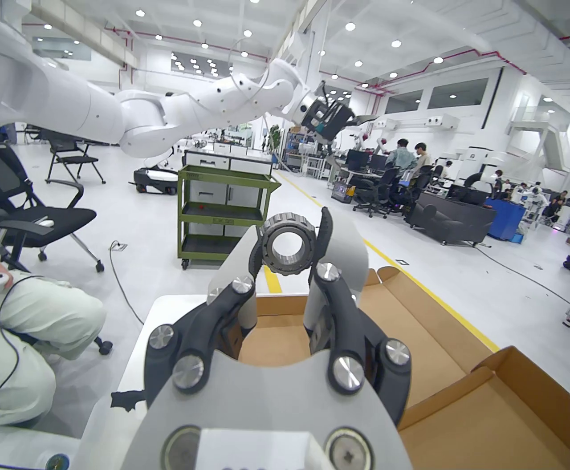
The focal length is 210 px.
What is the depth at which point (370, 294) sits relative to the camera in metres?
0.554

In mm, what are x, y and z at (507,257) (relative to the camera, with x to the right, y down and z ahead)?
(3180, 456, 2717)

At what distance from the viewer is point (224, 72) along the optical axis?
6056mm

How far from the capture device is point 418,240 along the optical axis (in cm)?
287.4

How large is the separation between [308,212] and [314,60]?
323.7 centimetres

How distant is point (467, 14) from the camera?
276.6cm

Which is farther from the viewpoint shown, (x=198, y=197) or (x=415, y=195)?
(x=415, y=195)

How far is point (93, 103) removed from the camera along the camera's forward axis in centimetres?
32.2

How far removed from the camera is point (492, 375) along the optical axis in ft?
0.915

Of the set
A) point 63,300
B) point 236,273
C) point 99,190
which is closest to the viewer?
point 236,273

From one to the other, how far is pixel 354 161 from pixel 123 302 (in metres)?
3.772

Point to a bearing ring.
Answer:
(286,264)

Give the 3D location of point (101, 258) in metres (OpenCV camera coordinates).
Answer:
(-1.334, 0.254, 1.563)

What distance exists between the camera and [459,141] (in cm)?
482.2

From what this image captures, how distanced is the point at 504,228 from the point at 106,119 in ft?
15.827

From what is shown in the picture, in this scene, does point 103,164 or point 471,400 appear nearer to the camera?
point 471,400

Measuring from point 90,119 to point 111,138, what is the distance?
0.206 ft

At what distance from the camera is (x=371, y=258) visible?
2.211 meters
